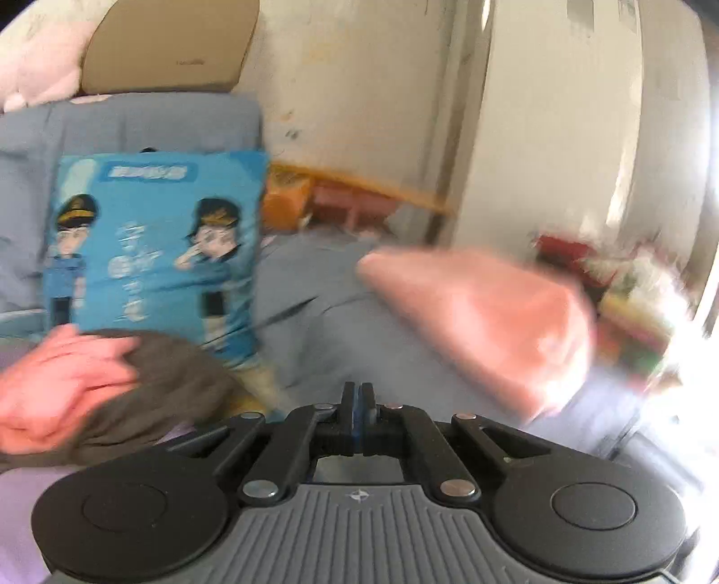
1. How far from the camera would you say the spot at (144, 156) is in mm? Tell me briefly.
It's roughly 438 mm from the lens.
2. Does the spot at (493, 241) fall at a range of less than 1000 mm from the camera? Yes or no?
yes
3. The spot at (214, 559) closer than the spot at (194, 373)? Yes or no?
yes
4. What's the z-distance of the spot at (223, 199) from the camera in mm? Tell me briefly.
Approximately 496 mm.
5. what's the real distance the spot at (223, 199) to the spot at (203, 139)
Measure in mm. Tell me briefly.
My estimate is 160 mm.
